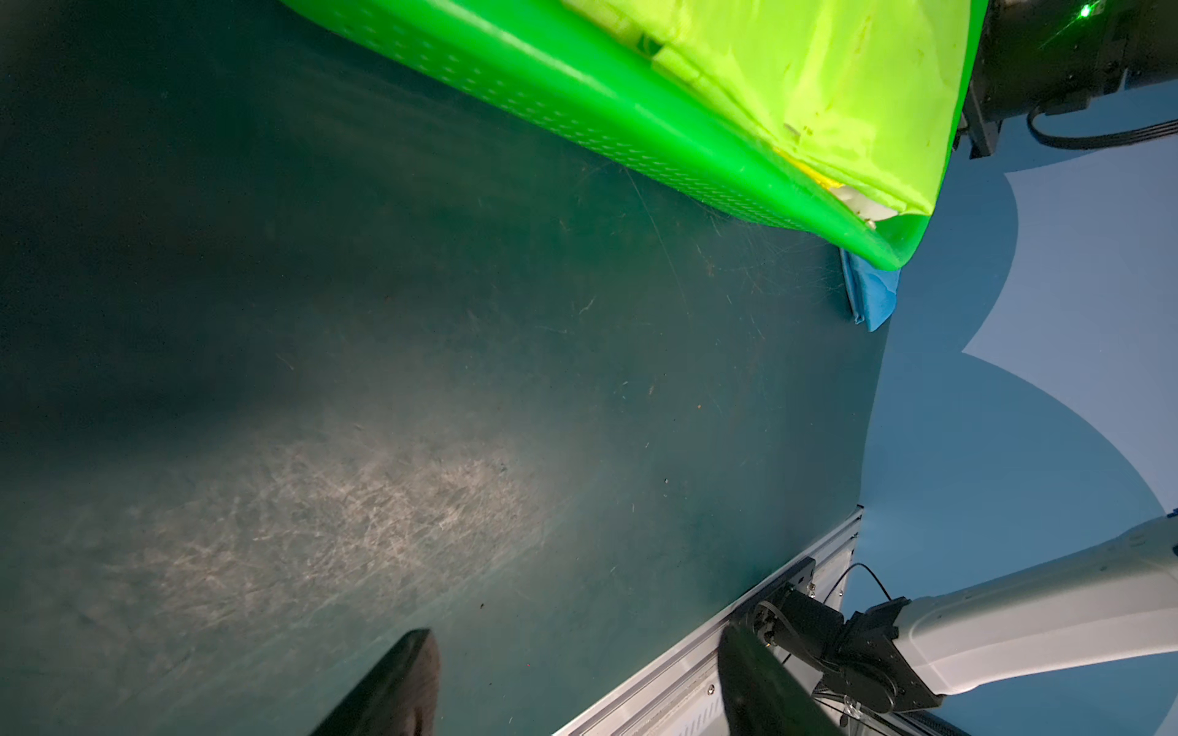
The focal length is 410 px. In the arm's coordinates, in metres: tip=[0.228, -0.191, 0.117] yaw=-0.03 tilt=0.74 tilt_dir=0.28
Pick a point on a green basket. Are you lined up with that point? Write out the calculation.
Green basket: at (521, 54)
Going straight down, the gripper lands at: (422, 456)
Gap right in the image ≈ -0.009 m (measured in the arm's xy plane; from this camera angle, the point appears right of the landing spot)
Gap up in the image ≈ 0.103 m
Image right, in the arm's axes = (cos(yaw), sin(yaw)) = (cos(-0.03), sin(-0.03)) = (1.000, -0.030)
Image up, in the arm's axes = (-sin(yaw), cos(yaw)) = (0.030, 1.000)
Move = gap right × image right + gap up × image up = -0.009 × (1.000, -0.030) + 0.103 × (0.030, 1.000) = (-0.006, 0.103) m
New position = tip + move = (0.228, -0.191) + (-0.006, 0.103) = (0.222, -0.088) m
Distance to move = √((-0.006)² + 0.103²) = 0.103 m
Lined up (within 0.02 m)? 0.103 ≥ 0.02, so no
